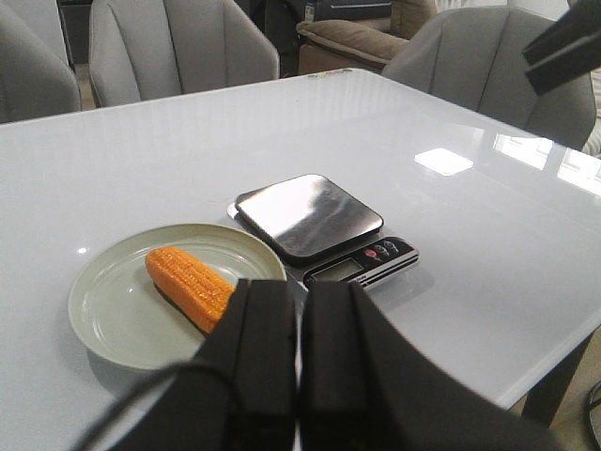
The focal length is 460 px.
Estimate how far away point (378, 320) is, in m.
0.09
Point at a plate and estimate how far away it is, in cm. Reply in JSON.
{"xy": [119, 317], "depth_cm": 42.3}
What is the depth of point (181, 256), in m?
0.45
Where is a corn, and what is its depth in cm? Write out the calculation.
Location: (186, 281)
Endpoints: (172, 301), (203, 264)
Size in pixels = sqrt((203 - 172)^2 + (301 - 264)^2) = 48 px
Real size ≈ 4.3 cm
Distance from the camera = focal length * real size / size in pixels = 460 * 4.3 / 48 = 41.2 cm
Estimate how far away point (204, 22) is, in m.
1.21
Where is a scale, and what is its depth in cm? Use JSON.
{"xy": [326, 235], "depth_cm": 50.5}
